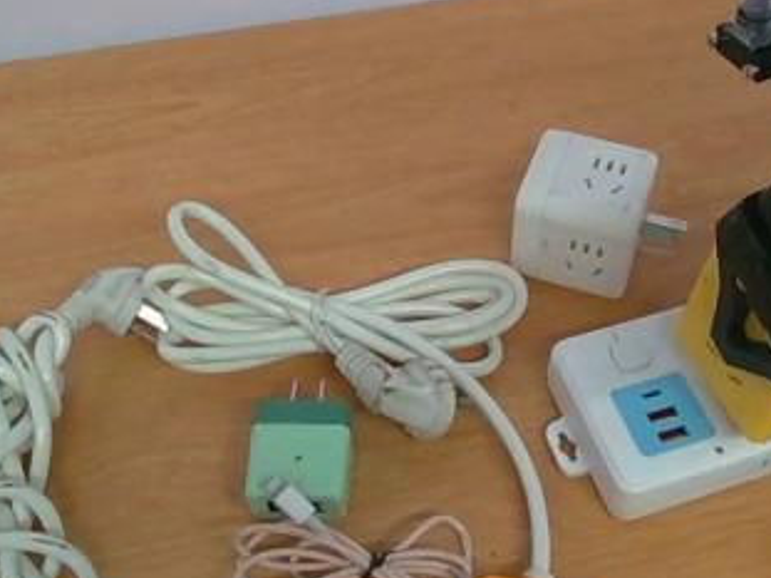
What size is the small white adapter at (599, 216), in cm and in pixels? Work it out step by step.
True size: about 7.1 cm
Endpoints: (582, 288), (618, 144)
Size in the image = sqrt((618 - 582)^2 + (288 - 144)^2) = 148 px
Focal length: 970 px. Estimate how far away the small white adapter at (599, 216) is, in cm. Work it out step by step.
Depth = focal length * true size / size in the image = 970 * 7.1 / 148 = 46.5 cm
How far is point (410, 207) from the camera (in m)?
0.517
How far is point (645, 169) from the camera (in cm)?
45.3
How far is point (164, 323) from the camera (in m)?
0.448
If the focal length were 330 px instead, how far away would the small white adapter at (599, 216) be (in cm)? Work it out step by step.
Depth = focal length * true size / size in the image = 330 * 7.1 / 148 = 15.8 cm
